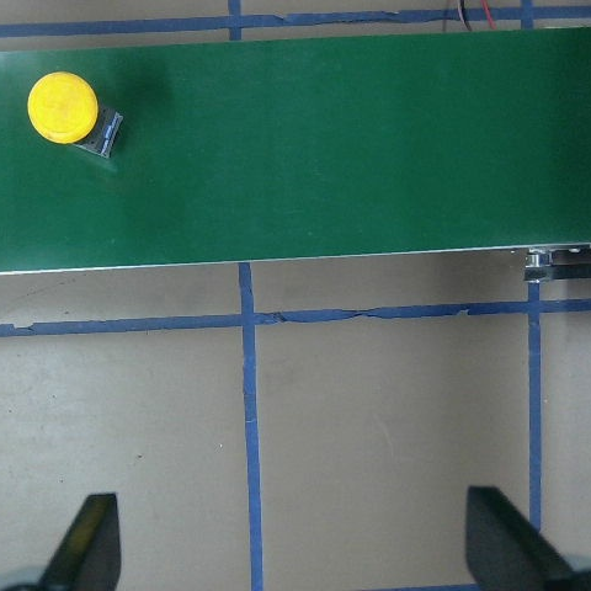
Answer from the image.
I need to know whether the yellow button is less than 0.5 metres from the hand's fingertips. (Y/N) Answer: Y
